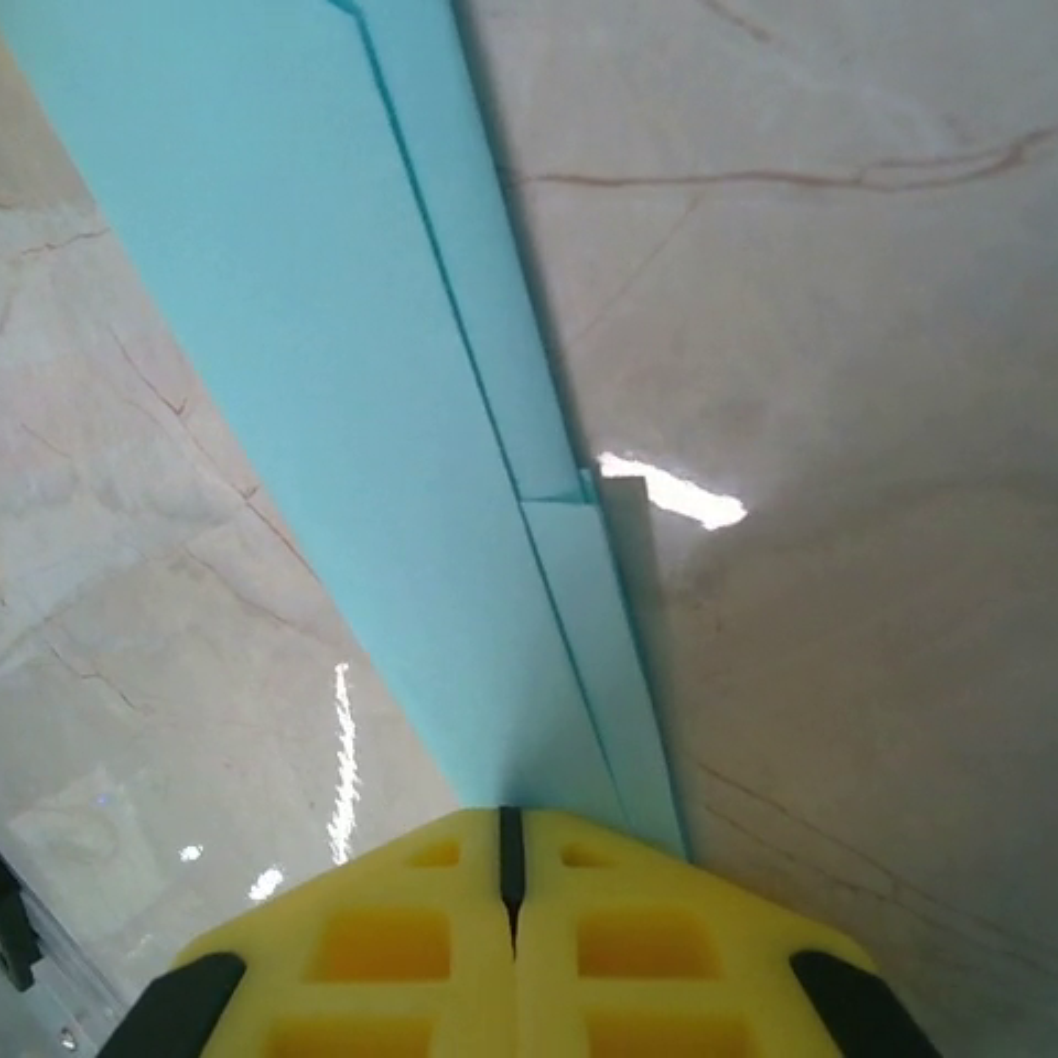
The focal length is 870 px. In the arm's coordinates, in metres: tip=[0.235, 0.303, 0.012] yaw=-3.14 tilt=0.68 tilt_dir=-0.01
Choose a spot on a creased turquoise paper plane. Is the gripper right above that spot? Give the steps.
Creased turquoise paper plane: at (283, 155)
Where the gripper would land: (538, 836)
Gap right in the picture: about -0.025 m
Gap up in the picture: about 0.069 m
Picture right, in the arm's axes = (cos(yaw), sin(yaw)) = (cos(-3.14), sin(-3.14)) = (-1.000, -0.002)
Picture up, in the arm's axes = (-sin(yaw), cos(yaw)) = (0.002, -1.000)
Move = gap right * picture right + gap up * picture up = -0.025 * (-1.000, -0.002) + 0.069 * (0.002, -1.000) = (0.025, -0.069) m
Target = tip + move = (0.235, 0.303) + (0.025, -0.069) = (0.260, 0.234) m
Length of the move = sqrt(0.025^2 + (-0.069)^2) = 0.073 m
Lined up (within 0.02 m)? 0.073 >= 0.02, so no
